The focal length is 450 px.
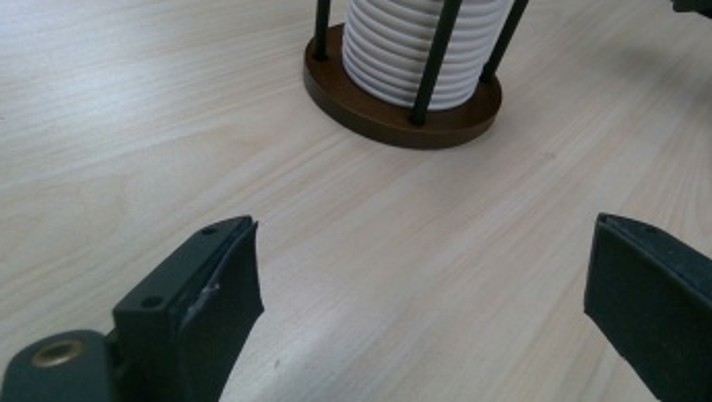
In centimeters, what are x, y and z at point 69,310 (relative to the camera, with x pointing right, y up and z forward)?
(-8.4, -3.2, 13.4)

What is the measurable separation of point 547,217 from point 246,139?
0.138m

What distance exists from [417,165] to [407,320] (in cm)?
8.0

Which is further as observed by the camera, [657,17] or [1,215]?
[657,17]

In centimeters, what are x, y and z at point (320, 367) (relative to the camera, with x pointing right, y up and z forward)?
(-1.0, -5.1, 13.5)

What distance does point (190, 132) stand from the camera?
0.638ft

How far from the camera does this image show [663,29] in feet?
1.331

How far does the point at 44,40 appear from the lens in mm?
219

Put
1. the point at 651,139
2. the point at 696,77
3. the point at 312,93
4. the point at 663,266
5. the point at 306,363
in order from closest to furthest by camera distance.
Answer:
the point at 663,266 < the point at 306,363 < the point at 312,93 < the point at 651,139 < the point at 696,77

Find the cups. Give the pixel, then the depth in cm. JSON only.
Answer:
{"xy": [405, 27], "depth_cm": 18.8}

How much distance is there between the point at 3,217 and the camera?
0.151 meters

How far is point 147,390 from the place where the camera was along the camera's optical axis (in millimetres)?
65

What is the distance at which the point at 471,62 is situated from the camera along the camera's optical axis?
20.7cm

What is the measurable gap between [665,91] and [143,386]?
1.224 ft

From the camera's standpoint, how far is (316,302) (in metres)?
0.150

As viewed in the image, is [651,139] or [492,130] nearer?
[492,130]

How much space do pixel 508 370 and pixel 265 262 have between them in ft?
0.295

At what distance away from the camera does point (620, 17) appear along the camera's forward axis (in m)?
0.405
